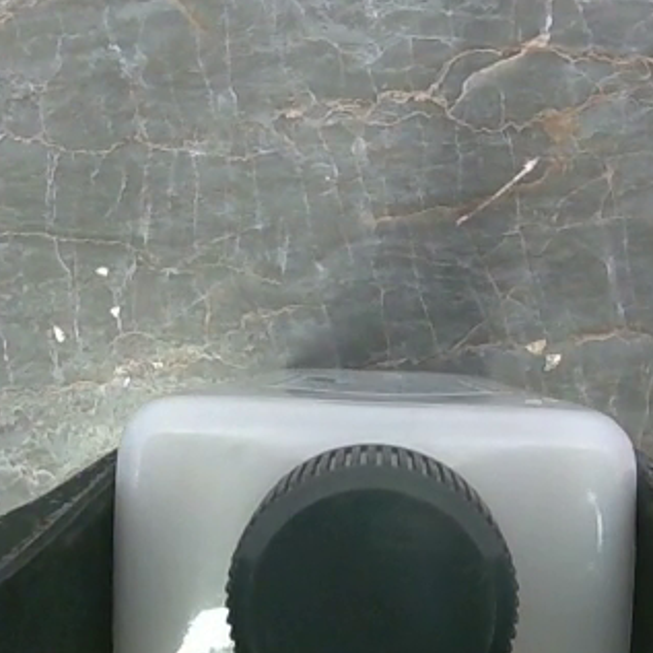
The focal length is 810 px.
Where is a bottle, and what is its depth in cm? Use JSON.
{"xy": [369, 557], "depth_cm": 9.4}
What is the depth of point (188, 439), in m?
0.110
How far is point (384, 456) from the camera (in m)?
0.100
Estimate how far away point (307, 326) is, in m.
0.272
